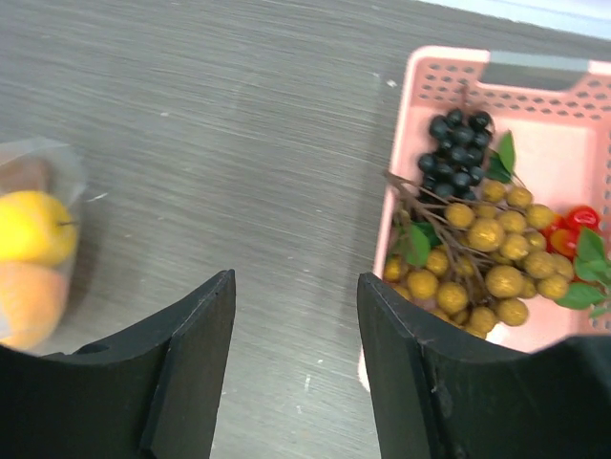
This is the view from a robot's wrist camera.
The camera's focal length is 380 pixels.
<question>Under 7.8 in from my fingertips to the pink basket at (421, 86)?</question>
<answer>No.</answer>
